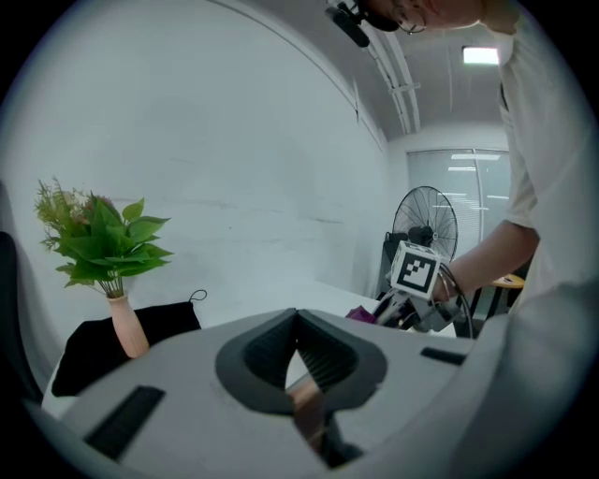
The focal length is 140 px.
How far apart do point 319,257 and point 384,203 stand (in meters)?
1.460

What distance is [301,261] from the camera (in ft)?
2.060

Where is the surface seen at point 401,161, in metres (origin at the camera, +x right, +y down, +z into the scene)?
(1.583, -1.224, 1.751)

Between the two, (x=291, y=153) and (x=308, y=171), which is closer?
(x=291, y=153)

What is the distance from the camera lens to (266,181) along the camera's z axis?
1.526 feet

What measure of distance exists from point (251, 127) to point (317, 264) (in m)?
0.657

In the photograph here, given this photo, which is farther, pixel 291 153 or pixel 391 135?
pixel 391 135

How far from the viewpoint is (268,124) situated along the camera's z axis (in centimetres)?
43.8

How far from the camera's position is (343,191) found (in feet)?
2.790

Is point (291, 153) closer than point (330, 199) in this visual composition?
Yes

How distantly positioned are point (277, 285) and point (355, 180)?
0.910 meters

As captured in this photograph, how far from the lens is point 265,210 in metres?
0.475

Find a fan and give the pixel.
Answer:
(425, 224)

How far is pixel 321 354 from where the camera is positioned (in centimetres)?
6.8

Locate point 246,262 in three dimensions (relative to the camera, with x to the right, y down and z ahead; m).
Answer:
(-0.175, 0.074, 0.442)

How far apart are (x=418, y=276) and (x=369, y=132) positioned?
170.6 cm

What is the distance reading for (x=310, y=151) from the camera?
23.86 inches

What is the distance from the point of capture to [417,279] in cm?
17.2
